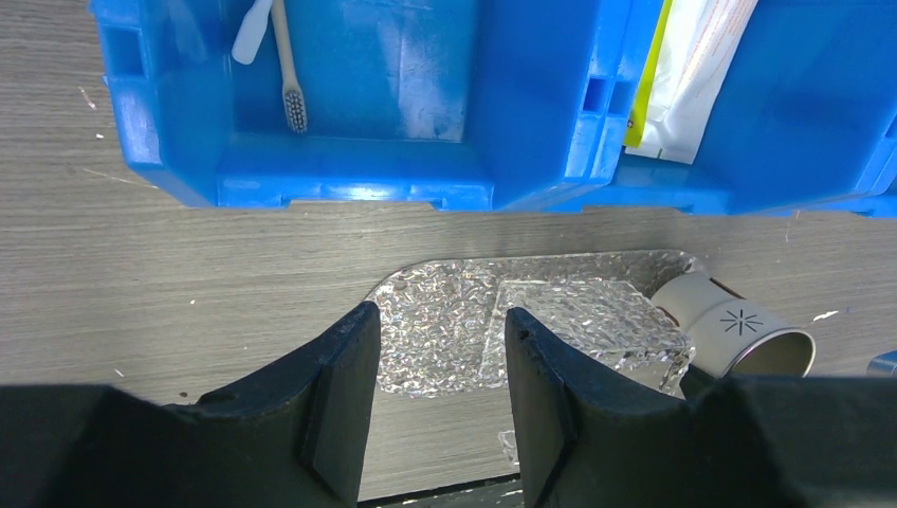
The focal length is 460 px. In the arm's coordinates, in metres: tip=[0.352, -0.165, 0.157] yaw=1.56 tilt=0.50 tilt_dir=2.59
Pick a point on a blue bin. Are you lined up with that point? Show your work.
Blue bin: pixel (469, 92)
Spot straight below the gripper: (380, 189)
Gap right in the picture ≈ 0.052 m
Gap up in the picture ≈ 0.054 m
Picture right, in the arm's axes = (cos(yaw), sin(yaw)) = (cos(1.56), sin(1.56)) = (0.011, 1.000)
Picture up, in the arm's axes = (-sin(yaw), cos(yaw)) = (-1.000, 0.011)
Move = gap right × picture right + gap up × picture up = 0.052 × (0.011, 1.000) + 0.054 × (-1.000, 0.011) = (-0.053, 0.053) m
Goal = tip + move = (0.352, -0.165) + (-0.053, 0.053) = (0.299, -0.112) m
Length of the move = √((-0.053)² + 0.053²) = 0.075 m
Lined up (within 0.02 m)? 0.075 ≥ 0.02, so no
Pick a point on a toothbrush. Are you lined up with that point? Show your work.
Toothbrush: pixel (294, 100)
Spot straight below the gripper: (380, 189)
Gap right in the picture ≈ -0.041 m
Gap up in the picture ≈ 0.054 m
Picture right, in the arm's axes = (cos(yaw), sin(yaw)) = (cos(1.56), sin(1.56)) = (0.011, 1.000)
Picture up, in the arm's axes = (-sin(yaw), cos(yaw)) = (-1.000, 0.011)
Move = gap right × picture right + gap up × picture up = -0.041 × (0.011, 1.000) + 0.054 × (-1.000, 0.011) = (-0.054, -0.040) m
Goal = tip + move = (0.352, -0.165) + (-0.054, -0.040) = (0.298, -0.205) m
Length of the move = √((-0.054)² + (-0.040)²) = 0.067 m
Lined up (within 0.02 m)? 0.067 ≥ 0.02, so no
